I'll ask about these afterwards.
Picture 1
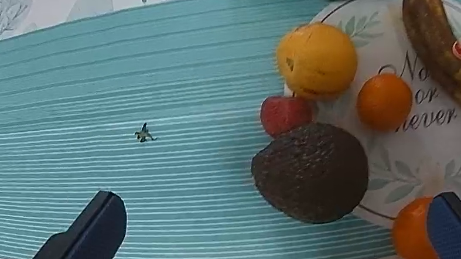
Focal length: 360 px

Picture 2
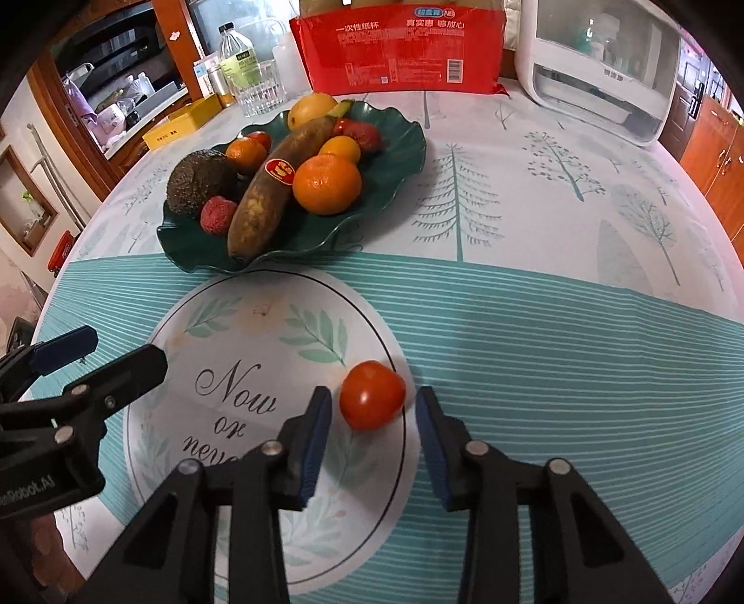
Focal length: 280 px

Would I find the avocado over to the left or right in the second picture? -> left
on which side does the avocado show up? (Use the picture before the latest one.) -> right
